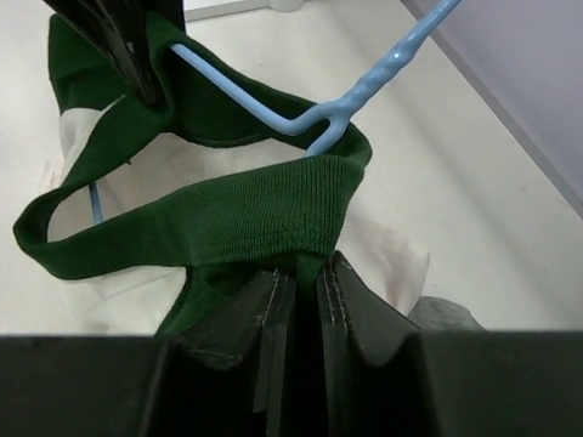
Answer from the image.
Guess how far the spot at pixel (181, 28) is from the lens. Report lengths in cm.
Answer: 20.1
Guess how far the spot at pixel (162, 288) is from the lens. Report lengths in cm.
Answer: 19.1
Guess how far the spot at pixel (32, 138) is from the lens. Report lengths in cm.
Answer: 50.3
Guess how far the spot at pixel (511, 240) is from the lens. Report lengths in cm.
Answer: 52.7
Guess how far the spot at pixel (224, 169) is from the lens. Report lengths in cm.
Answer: 21.5
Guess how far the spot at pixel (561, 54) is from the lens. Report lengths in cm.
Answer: 53.2
